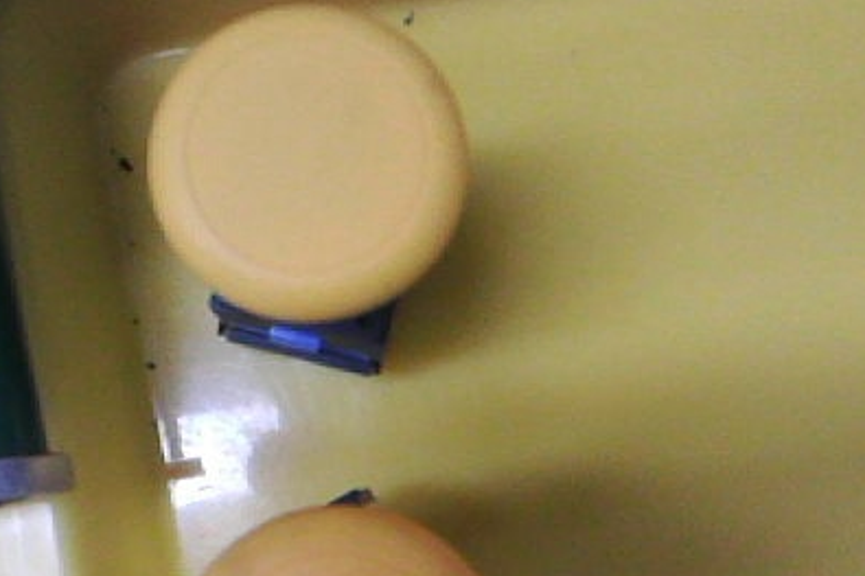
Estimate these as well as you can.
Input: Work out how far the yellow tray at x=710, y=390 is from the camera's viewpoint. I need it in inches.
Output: Maybe 8.1 in.
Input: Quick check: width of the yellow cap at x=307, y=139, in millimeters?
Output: Something like 39 mm.
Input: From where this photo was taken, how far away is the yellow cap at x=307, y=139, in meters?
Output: Roughly 0.132 m.
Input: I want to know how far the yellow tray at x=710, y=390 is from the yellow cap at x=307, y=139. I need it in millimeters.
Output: 109 mm or so.
